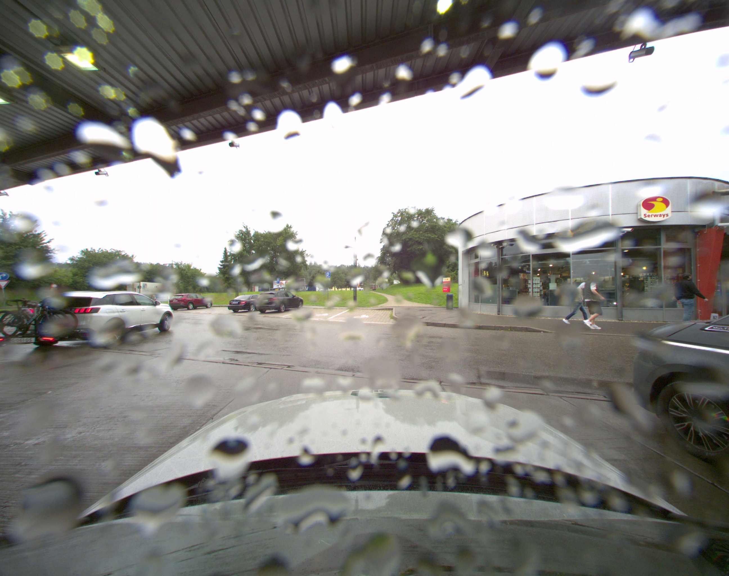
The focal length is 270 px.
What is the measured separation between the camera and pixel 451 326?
1051 cm

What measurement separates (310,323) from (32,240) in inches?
2273

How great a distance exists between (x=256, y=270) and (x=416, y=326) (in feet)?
166

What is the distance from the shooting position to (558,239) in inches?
515

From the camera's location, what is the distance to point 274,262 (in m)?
57.8

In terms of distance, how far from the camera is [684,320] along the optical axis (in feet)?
8.46

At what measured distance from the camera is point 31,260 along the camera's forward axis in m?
39.6

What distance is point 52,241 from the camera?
41.9 m

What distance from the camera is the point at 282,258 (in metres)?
54.3

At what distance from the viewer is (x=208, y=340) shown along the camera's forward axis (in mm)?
8457

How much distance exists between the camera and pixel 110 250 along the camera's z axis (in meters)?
58.7

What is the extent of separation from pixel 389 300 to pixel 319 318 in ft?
37.0

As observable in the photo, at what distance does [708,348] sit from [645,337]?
1.71 ft

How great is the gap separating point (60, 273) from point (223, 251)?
29739 mm

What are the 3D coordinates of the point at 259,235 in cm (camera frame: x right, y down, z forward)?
(-2012, -919, 4991)

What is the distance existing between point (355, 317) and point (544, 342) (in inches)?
384

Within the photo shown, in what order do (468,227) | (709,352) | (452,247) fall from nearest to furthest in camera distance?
1. (709,352)
2. (468,227)
3. (452,247)

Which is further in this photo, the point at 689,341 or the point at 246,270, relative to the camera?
the point at 246,270

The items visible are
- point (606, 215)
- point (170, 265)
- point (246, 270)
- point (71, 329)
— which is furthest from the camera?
point (170, 265)

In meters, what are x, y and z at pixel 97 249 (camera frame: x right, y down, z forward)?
(-61.97, -8.19, 62.19)

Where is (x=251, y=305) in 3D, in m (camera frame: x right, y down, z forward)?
(-9.58, 1.49, 22.02)

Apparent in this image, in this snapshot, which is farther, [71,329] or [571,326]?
[571,326]

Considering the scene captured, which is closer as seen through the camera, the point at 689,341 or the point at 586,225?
the point at 689,341
